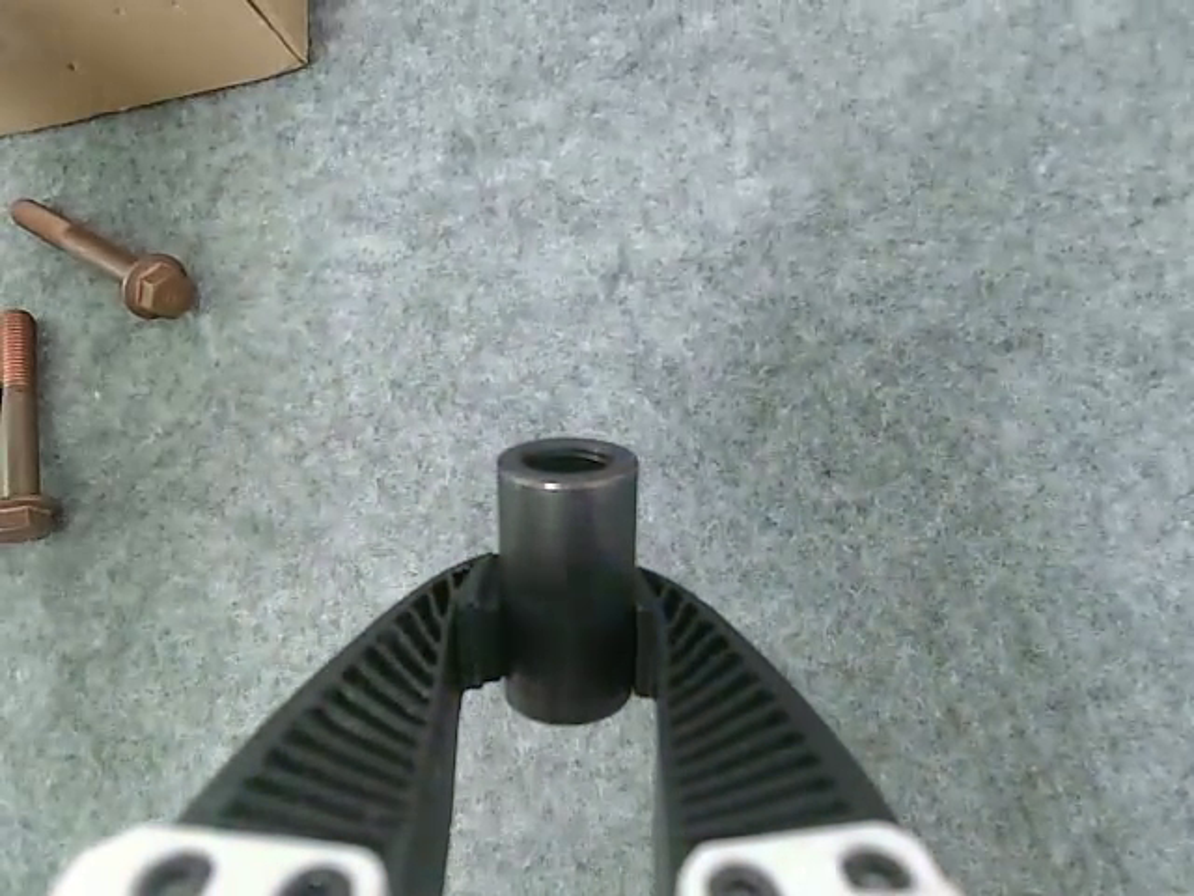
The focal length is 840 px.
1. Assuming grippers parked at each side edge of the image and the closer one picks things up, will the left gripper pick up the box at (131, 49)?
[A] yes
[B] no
[A] yes
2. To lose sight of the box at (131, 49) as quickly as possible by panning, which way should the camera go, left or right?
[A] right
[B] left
[A] right
